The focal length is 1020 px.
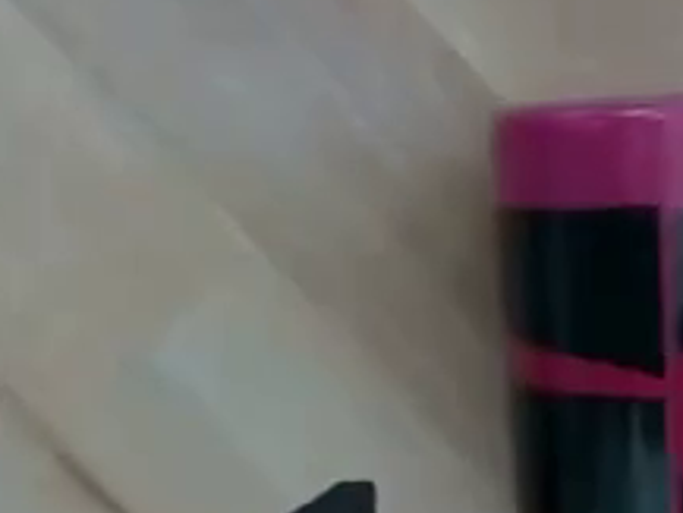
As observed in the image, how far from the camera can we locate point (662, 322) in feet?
0.42

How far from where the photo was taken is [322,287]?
0.554 ft

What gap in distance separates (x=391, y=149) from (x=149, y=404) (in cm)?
5.9

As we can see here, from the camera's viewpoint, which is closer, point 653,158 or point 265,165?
point 653,158

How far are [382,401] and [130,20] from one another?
2.79 inches

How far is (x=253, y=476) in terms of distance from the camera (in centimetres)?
17.6

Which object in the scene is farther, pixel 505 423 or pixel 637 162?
pixel 505 423

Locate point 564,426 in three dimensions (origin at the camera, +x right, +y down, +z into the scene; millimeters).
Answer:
(30, 23, 135)

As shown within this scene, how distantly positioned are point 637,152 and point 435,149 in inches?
1.64

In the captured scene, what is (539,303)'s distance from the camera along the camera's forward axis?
13.5 cm

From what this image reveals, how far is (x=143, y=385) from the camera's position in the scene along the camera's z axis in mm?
176

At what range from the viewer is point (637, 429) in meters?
0.13

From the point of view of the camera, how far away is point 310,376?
17.2 cm

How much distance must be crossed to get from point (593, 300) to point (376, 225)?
0.04 metres

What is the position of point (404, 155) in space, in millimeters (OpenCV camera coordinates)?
(10, -16, 163)

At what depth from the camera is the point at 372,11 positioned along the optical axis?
16.1cm

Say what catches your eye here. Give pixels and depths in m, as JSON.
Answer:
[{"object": "pink bottle", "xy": [618, 404], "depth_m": 0.131}]
